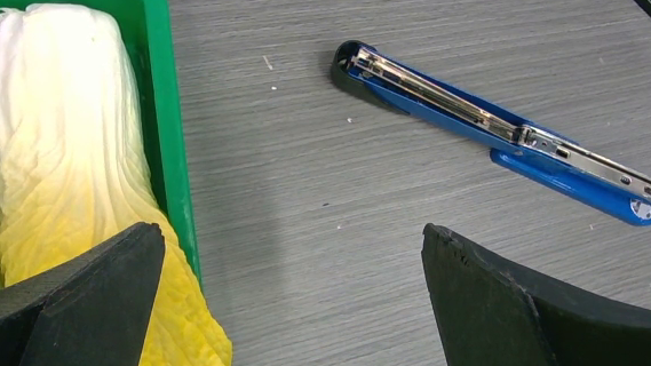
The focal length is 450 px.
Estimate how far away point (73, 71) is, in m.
0.205
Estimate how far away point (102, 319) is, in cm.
10.3
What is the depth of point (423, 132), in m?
0.320
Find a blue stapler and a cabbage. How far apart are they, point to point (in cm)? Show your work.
Blue stapler: at (524, 148), depth: about 30.8 cm
Cabbage: at (66, 172), depth: about 19.2 cm
Gap in the image plane: about 25.5 cm
Depth gap = 30.8 - 19.2 = 11.6 cm
Total distance = sqrt(gap in the image plane^2 + depth gap^2) = sqrt(25.5^2 + 11.6^2) = 28.0 cm
